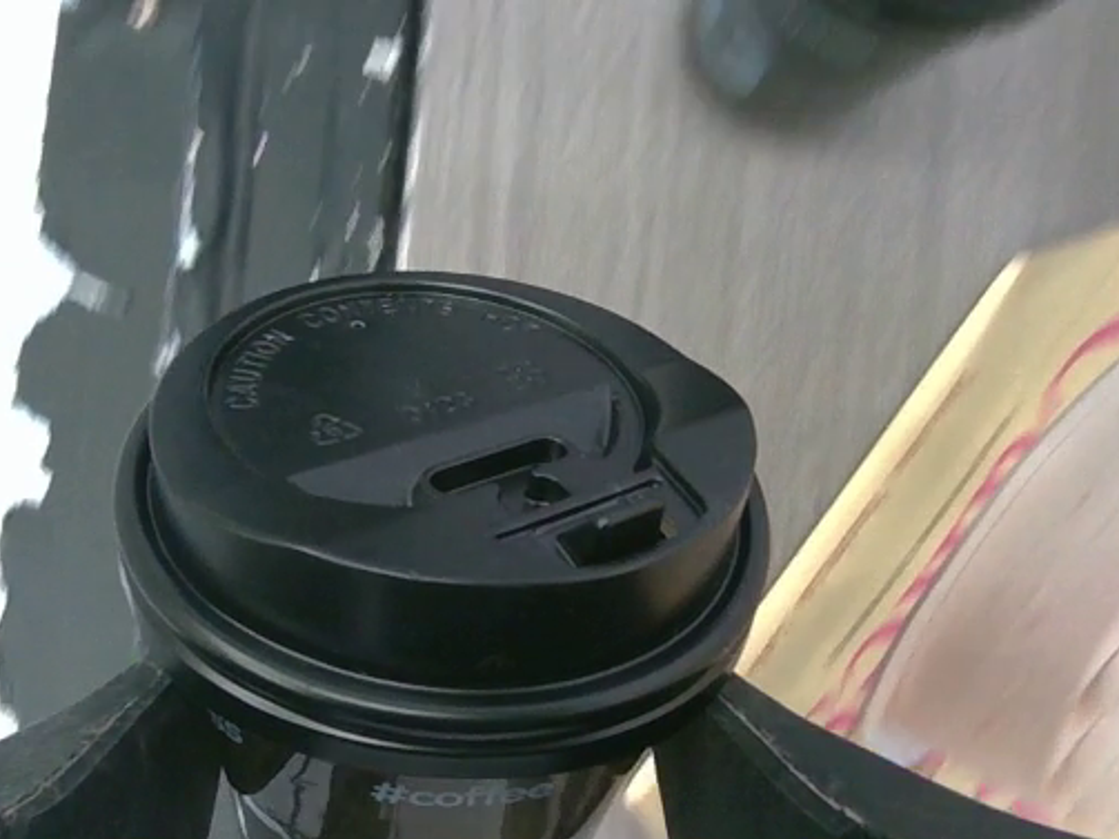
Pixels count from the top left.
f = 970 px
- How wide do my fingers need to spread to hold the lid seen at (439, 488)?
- ~7.4 cm
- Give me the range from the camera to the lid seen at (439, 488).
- ~11.3 cm
